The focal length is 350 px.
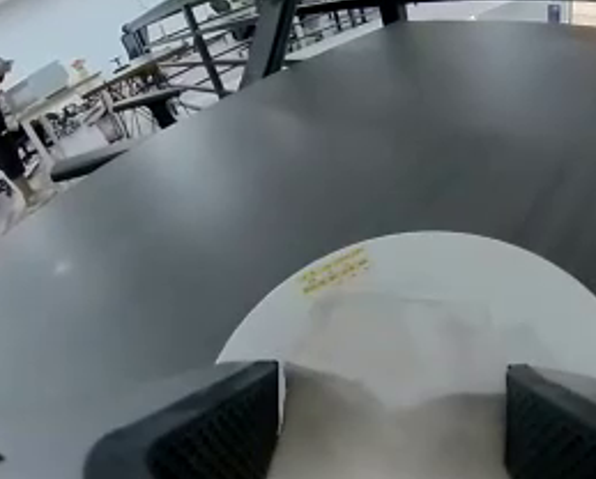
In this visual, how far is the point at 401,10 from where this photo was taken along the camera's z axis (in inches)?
29.05

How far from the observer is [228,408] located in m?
0.07

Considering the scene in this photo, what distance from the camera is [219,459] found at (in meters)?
0.07

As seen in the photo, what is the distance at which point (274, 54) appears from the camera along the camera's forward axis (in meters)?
0.73

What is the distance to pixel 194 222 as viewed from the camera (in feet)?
0.92

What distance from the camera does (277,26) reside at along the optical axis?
2.331 feet

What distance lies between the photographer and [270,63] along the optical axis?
74.6 centimetres
